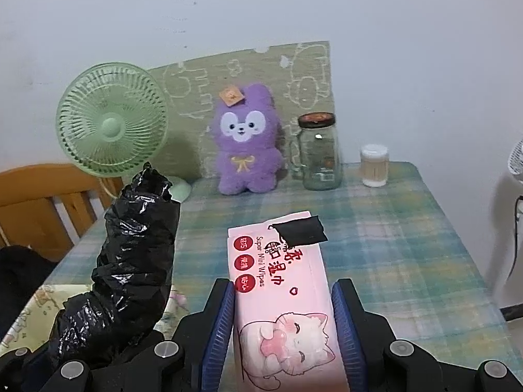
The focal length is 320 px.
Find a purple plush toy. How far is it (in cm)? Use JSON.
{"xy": [243, 130], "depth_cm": 60.8}
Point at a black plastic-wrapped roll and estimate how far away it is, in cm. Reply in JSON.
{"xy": [125, 303], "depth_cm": 11.2}
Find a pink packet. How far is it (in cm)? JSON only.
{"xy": [292, 382], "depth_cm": 10.0}
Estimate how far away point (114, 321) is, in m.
0.110
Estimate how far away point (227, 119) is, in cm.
61.7
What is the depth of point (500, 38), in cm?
52.9
